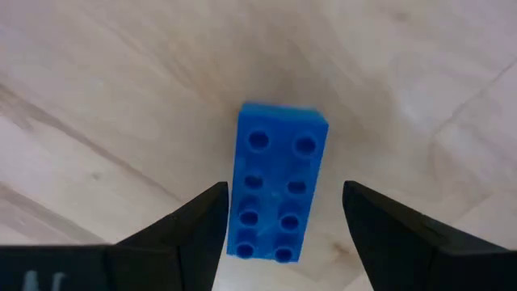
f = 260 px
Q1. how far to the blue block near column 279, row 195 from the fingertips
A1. 8 mm

